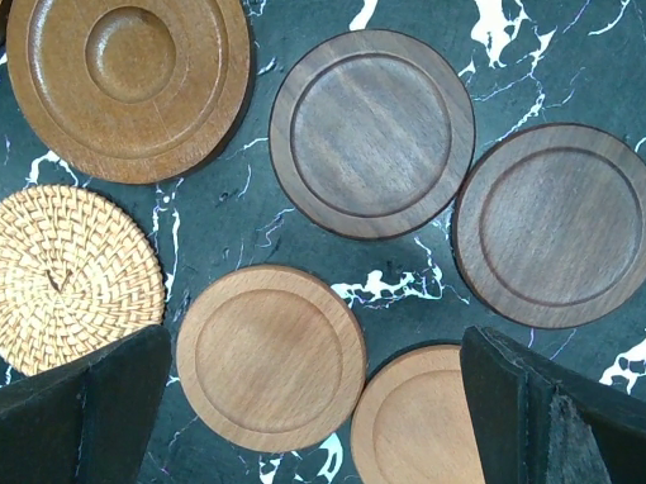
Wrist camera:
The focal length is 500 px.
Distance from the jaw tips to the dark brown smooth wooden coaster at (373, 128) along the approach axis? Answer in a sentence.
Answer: Measured along the approach axis, the fingertips are short of the dark brown smooth wooden coaster at (373, 128) by 10.5 centimeters.
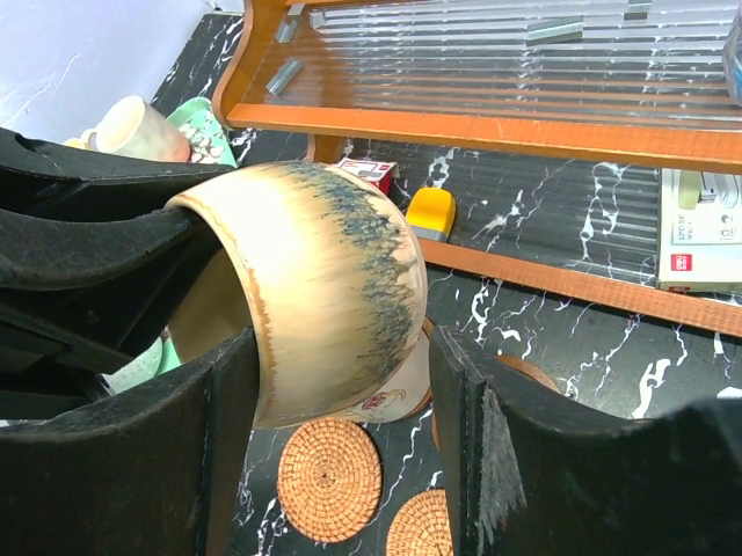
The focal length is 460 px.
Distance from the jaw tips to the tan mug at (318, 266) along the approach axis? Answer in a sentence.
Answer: Measured along the approach axis, the fingertips are short of the tan mug at (318, 266) by 0.8 centimeters.
